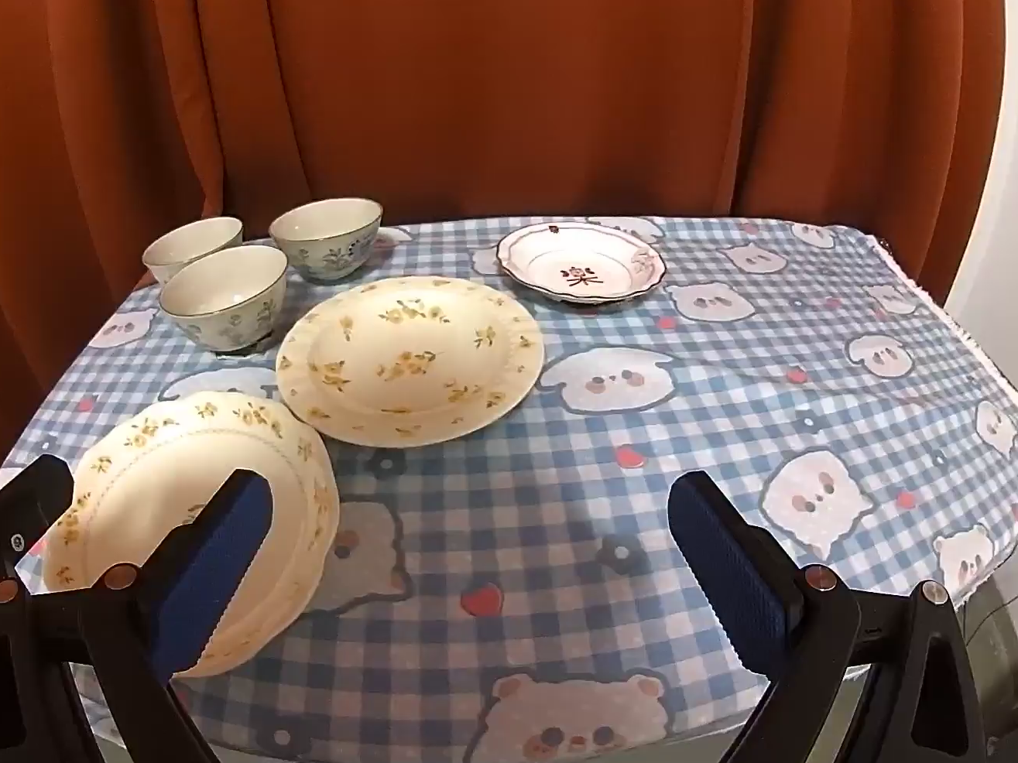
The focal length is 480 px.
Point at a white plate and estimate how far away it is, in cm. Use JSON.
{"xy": [410, 361], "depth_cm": 38.7}
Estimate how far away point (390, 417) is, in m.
0.303
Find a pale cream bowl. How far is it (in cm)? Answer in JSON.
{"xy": [156, 257], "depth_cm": 46.5}
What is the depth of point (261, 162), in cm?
53.7
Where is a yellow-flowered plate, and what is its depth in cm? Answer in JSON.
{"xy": [156, 470], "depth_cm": 27.9}
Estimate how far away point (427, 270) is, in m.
0.531
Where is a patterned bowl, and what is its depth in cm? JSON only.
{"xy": [346, 239], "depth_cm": 45.3}
